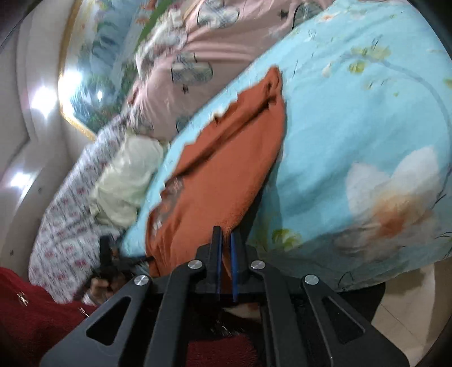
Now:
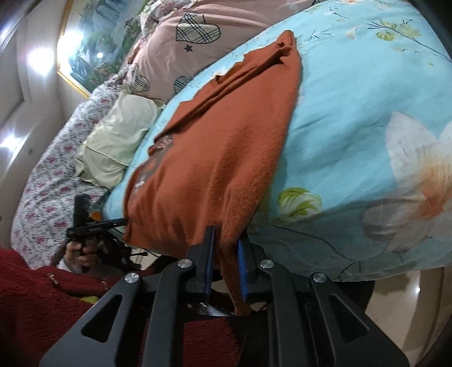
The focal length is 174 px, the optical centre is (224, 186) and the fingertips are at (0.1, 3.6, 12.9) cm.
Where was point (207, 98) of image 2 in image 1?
[210, 143]
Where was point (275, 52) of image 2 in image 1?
[264, 96]
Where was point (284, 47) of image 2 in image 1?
[271, 93]
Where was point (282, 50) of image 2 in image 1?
[270, 97]
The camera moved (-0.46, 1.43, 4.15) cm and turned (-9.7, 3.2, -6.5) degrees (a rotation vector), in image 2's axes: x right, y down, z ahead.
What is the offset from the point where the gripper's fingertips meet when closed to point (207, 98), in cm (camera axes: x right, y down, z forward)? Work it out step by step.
Same point in image 1: (210, 143)
Lens distortion: too large to triangulate
Depth ≈ 29.2 cm
Right of the camera ≈ -3.2 cm
Down from the camera ≈ -16.3 cm
From the fingertips = (right, down, depth) - fingertips = (-3.2, -16.3, 29.2) - (0.1, 3.6, 12.9) = (-3.3, -19.9, 16.3) cm
Between the fingers? no
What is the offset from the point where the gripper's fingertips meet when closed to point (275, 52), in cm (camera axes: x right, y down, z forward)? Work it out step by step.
Same point in image 1: (264, 96)
Lens distortion: too large to triangulate
Depth ≈ 17.6 cm
Right of the camera ≈ 6.8 cm
Down from the camera ≈ -18.2 cm
From the fingertips = (right, down, depth) - fingertips = (6.8, -18.2, 17.6) - (0.1, 3.6, 12.9) = (6.7, -21.8, 4.7) cm
Between the fingers? no
